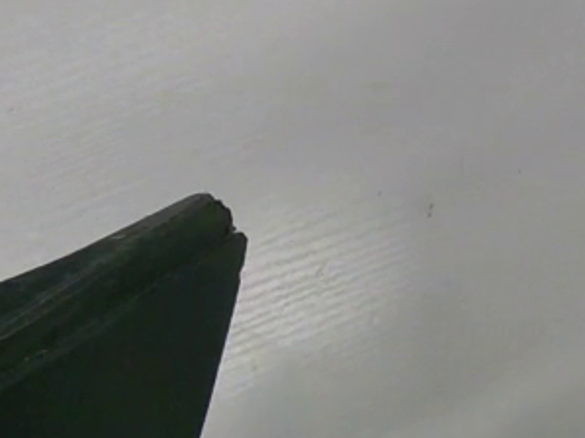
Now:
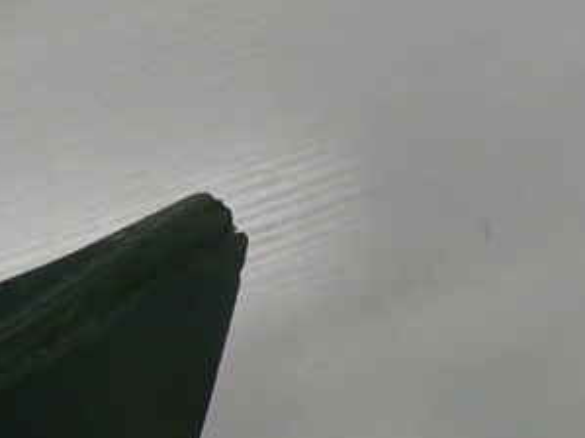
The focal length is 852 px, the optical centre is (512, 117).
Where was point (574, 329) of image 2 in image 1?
[547, 324]
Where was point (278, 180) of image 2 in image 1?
[206, 184]
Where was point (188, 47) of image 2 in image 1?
[102, 51]
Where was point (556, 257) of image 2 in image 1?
[521, 246]
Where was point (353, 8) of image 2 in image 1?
out of view
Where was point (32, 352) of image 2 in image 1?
on the gripper
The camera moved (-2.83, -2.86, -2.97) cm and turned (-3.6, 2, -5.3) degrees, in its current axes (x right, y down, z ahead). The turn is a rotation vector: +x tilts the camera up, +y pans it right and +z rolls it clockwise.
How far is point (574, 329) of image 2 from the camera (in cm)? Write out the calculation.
Same point in image 1: (547, 324)
Lens distortion: small
With the camera's turn undone = (547, 324) rotated by (3.6, -2, 5.3) degrees = (500, 269)
Parallax in x = 500 - 574 = -74 px
Pixels from centre = 500 - 512 = -12 px
Depth = (focal length * move right - pixels from centre * move ahead) / parallax = (852 * (-2.83) - (-12) * (-2.97)) / (-74) = (-2411.16 - 35.64) / (-74) = -2446.8 / (-74) = 33.1 cm
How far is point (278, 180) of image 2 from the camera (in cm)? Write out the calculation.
Same point in image 1: (206, 184)
Lens distortion: small
With the camera's turn undone = (206, 184) rotated by (3.6, -2, 5.3) degrees = (170, 101)
Parallax in x = 170 - 278 = -108 px
Pixels from centre = 170 - 512 = -342 px
Depth = (focal length * move right - pixels from centre * move ahead) / parallax = (852 * (-2.83) - (-342) * (-2.97)) / (-108) = (-2411.16 - 1015.74) / (-108) = -3426.9 / (-108) = 31.7 cm
